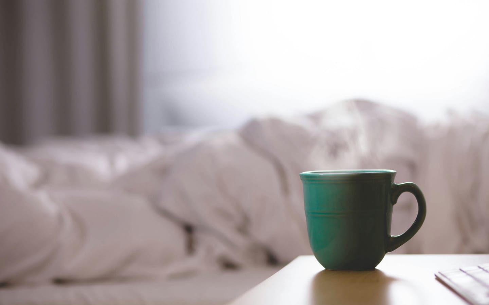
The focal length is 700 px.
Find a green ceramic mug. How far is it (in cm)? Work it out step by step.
Location: (355, 216)
Edges: (307, 223), (425, 205)
Apparent size = √((425 - 307)² + (223 - 205)²) = 119 px
Actual size ≈ 11.4 cm
Distance from the camera = focal length · actual size / apparent size = 700 · 11.4 / 119 = 67.1 cm
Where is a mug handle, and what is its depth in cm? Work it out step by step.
Location: (419, 218)
Edges: (399, 246), (413, 183)
Apparent size = √((413 - 399)² + (246 - 183)²) = 65 px
Actual size ≈ 6.4 cm
Distance from the camera = focal length · actual size / apparent size = 700 · 6.4 / 65 = 68.9 cm
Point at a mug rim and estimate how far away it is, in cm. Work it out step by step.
Location: (345, 171)
Edges: (299, 174), (395, 170)
Apparent size = √((395 - 299)² + (174 - 170)²) = 96 px
Actual size ≈ 9.7 cm
Distance from the camera = focal length · actual size / apparent size = 700 · 9.7 / 96 = 70.7 cm
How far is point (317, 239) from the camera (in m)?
0.684
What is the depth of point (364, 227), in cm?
66.8
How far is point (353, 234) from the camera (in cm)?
66.7
